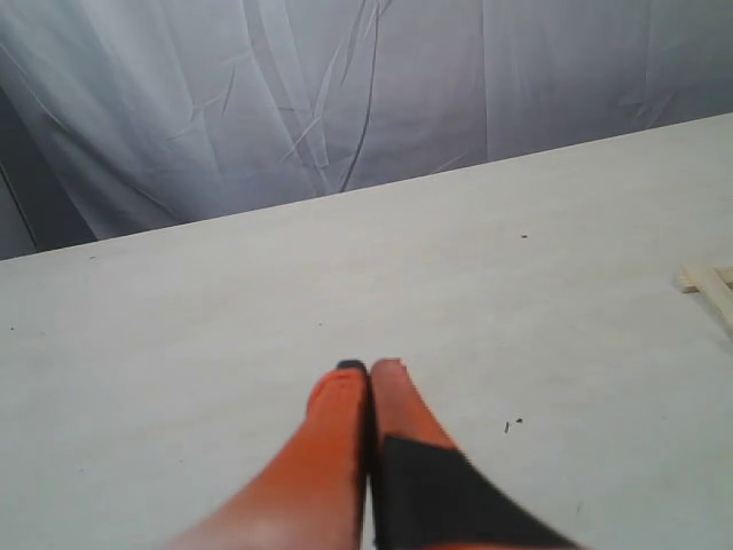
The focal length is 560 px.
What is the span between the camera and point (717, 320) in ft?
1.366

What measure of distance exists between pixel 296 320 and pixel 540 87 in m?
0.558

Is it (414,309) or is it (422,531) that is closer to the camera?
(422,531)

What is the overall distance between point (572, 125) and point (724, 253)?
0.430 metres

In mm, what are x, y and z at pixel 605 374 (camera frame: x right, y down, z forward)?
(163, 84, 384)

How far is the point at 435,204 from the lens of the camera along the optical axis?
0.640 metres

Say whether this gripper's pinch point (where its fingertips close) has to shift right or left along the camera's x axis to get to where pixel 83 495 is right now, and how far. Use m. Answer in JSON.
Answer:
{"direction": "left", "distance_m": 0.174}

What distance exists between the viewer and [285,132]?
80.0 centimetres

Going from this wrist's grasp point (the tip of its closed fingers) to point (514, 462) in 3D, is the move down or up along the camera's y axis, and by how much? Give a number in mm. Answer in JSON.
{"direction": "down", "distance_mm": 92}

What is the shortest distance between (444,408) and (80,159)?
2.347ft

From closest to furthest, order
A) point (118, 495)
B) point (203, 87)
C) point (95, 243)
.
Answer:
1. point (118, 495)
2. point (95, 243)
3. point (203, 87)

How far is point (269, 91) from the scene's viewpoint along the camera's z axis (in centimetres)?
76.9

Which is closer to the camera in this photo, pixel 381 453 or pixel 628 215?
pixel 381 453

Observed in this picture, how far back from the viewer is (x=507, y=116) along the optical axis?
2.770 ft

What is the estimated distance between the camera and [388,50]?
76.7cm

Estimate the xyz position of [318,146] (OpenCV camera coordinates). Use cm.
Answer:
(-6.6, -15.0, 81.8)

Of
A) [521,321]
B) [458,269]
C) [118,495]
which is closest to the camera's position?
[118,495]

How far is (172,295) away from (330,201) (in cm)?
22.7

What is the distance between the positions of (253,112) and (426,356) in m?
0.493

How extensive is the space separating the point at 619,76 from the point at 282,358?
687 mm

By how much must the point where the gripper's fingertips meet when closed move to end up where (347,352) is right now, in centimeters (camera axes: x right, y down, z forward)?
(-1.5, 4.7, 31.4)

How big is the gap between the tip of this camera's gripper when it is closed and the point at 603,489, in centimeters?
25.0

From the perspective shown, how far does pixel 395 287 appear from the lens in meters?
0.504

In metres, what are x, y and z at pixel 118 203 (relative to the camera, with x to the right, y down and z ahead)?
(-0.388, -0.073, 0.896)

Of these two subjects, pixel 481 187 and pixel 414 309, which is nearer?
pixel 414 309

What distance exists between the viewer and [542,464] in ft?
1.076

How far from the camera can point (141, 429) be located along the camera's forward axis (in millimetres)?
392
